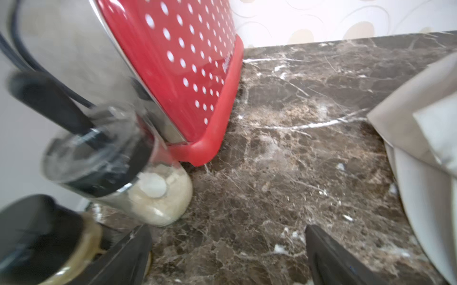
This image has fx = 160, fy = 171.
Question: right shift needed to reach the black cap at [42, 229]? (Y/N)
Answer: N.

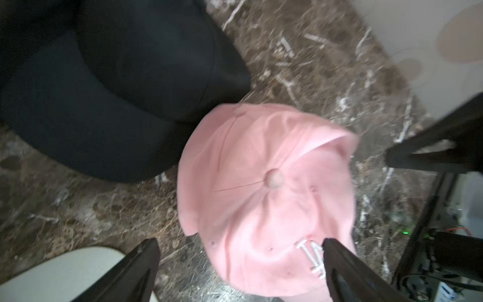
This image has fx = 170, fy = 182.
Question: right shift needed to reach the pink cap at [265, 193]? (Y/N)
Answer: Y.

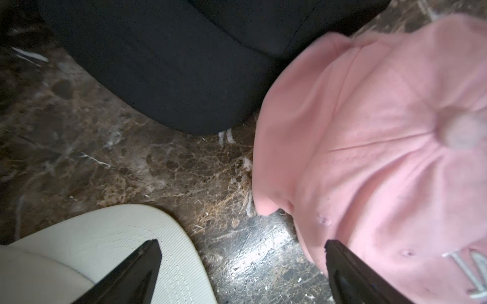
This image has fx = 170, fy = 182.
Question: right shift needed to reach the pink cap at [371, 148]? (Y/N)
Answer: Y.

